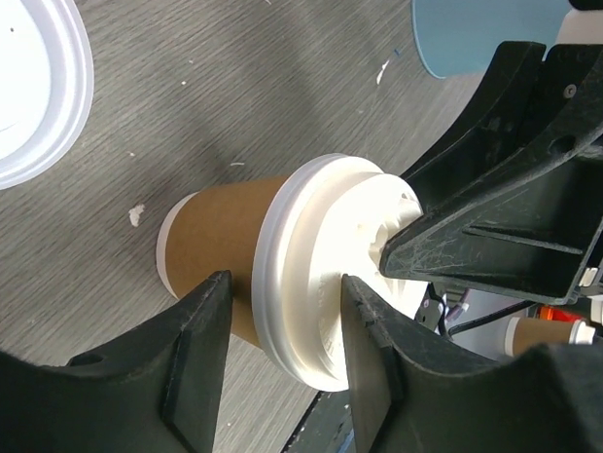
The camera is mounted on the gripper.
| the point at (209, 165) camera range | 0.22 metres |
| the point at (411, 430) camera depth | 0.06 metres |
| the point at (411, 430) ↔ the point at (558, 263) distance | 0.15 metres |
